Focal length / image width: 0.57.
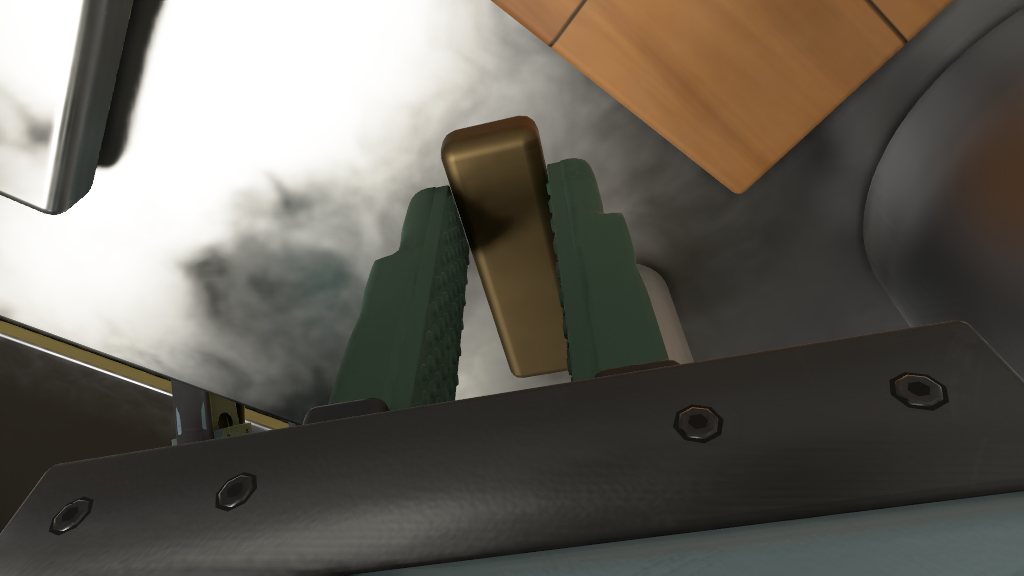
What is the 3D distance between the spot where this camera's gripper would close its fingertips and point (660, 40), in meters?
0.22

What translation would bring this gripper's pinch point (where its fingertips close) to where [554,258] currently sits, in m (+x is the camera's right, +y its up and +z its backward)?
(0.013, -0.013, -0.004)

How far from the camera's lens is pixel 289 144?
0.37 m

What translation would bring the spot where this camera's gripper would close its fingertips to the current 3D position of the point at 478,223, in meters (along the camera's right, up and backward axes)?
(-0.007, -0.004, 0.003)

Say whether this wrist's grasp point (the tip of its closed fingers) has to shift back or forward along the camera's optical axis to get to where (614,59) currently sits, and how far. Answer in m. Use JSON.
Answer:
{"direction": "forward", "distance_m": 0.179}

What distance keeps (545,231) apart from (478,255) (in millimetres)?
19

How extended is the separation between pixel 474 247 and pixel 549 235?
0.02 m

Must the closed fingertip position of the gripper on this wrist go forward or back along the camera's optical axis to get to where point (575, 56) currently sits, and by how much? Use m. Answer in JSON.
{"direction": "forward", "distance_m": 0.178}

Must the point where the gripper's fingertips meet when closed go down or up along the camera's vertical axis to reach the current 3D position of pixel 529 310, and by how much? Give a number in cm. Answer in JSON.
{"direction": "down", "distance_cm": 2.7}

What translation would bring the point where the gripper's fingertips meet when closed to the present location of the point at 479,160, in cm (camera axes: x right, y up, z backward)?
(-0.6, 0.9, 1.4)

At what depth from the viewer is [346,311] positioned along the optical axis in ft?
1.50

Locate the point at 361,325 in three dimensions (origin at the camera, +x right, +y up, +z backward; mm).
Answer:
(-27, -7, -107)

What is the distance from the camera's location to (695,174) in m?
0.39

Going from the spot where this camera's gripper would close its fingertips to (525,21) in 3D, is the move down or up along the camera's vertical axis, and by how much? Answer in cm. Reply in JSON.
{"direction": "up", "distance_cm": 12.4}

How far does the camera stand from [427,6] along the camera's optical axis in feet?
1.06

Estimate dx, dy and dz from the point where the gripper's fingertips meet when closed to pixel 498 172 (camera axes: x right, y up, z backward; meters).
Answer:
(-0.002, 0.007, 0.012)

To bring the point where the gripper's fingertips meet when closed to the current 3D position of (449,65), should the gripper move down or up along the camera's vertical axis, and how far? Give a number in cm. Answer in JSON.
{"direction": "up", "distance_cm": 10.9}

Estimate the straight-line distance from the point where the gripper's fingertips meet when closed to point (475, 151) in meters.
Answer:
0.02

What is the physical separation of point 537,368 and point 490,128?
75mm

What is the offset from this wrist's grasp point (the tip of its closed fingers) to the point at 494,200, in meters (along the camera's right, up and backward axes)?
(-0.003, 0.001, 0.007)
